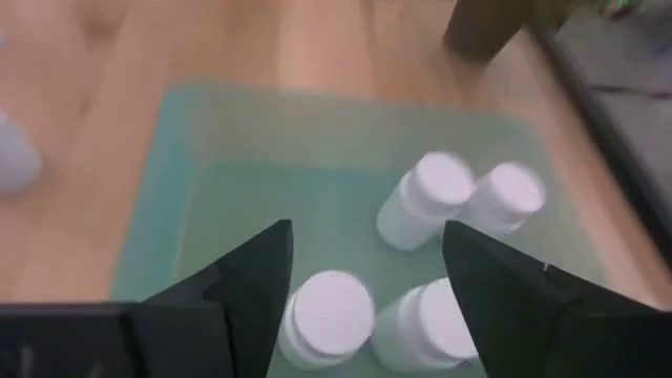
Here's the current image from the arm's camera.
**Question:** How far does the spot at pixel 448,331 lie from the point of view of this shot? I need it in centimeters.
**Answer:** The spot at pixel 448,331 has a depth from the camera of 15.1 cm.

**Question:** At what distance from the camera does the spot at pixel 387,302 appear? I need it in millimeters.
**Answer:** In camera coordinates, the spot at pixel 387,302 has a depth of 225 mm.

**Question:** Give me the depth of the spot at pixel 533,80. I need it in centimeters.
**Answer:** From where the picture was taken, the spot at pixel 533,80 is about 40.6 cm away.

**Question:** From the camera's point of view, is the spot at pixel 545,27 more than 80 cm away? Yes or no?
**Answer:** no

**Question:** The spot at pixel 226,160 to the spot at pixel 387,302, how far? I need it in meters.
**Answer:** distance from the spot at pixel 226,160 to the spot at pixel 387,302 is roughly 0.154 m

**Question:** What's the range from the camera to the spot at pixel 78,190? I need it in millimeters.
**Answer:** The range from the camera to the spot at pixel 78,190 is 221 mm.

